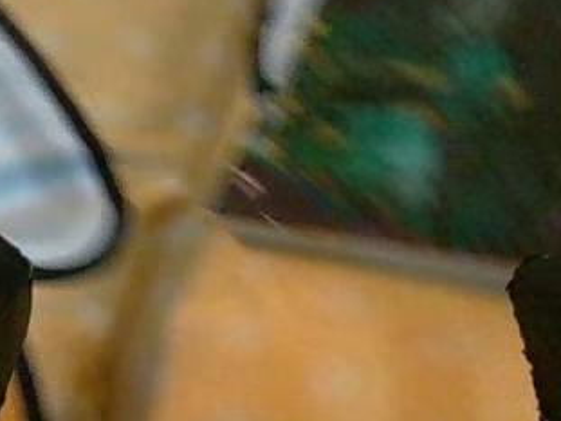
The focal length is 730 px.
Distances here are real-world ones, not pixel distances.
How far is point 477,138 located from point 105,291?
0.339 ft

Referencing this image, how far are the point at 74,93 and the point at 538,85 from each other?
0.128 m

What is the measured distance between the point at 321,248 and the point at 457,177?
0.038 meters

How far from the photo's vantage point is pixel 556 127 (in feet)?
0.594

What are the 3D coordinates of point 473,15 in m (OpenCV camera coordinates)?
(0.054, -0.055, 0.210)

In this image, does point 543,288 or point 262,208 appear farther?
point 262,208

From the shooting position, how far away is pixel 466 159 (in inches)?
7.30

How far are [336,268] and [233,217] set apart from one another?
0.035 m

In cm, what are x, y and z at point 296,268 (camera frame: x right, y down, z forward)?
(0.4, 1.5, 18.9)

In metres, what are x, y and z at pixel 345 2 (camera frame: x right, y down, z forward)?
(0.020, -0.065, 0.230)

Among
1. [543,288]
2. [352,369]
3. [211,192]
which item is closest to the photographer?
[543,288]

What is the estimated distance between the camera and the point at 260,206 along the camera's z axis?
0.662 feet

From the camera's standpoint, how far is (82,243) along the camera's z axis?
0.634 feet

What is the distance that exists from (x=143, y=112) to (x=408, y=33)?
0.267 ft

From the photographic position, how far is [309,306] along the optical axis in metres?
0.183

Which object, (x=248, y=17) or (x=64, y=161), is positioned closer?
(x=64, y=161)

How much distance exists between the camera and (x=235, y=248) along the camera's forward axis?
19.8 cm

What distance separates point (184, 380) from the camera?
183 millimetres

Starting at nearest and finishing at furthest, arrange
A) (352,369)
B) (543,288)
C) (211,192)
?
(543,288) → (352,369) → (211,192)

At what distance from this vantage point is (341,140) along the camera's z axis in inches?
7.95

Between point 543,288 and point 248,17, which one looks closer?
point 543,288

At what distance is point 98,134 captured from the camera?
0.210 meters

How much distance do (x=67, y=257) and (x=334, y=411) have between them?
0.259ft
